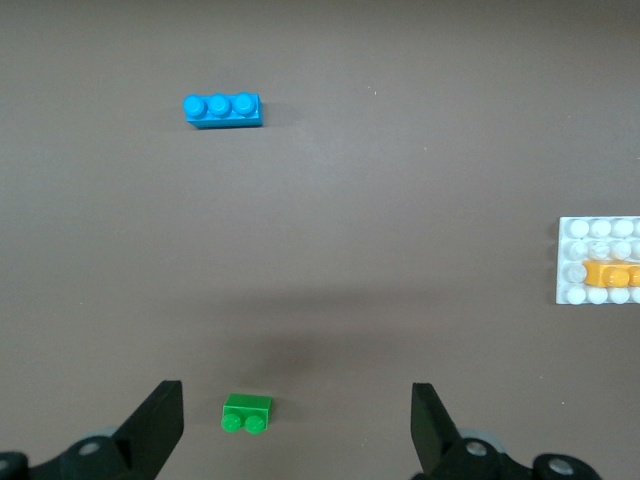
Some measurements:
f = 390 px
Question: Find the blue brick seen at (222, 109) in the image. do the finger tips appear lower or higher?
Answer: lower

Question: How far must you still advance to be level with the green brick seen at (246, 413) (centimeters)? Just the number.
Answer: 34.4

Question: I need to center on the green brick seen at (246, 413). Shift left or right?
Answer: left

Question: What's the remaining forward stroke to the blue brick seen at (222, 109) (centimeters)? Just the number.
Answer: 33.7

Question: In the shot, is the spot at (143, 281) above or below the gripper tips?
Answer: above

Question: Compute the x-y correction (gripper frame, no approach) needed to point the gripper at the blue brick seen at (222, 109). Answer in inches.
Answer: left by 4.6 and up by 7.9

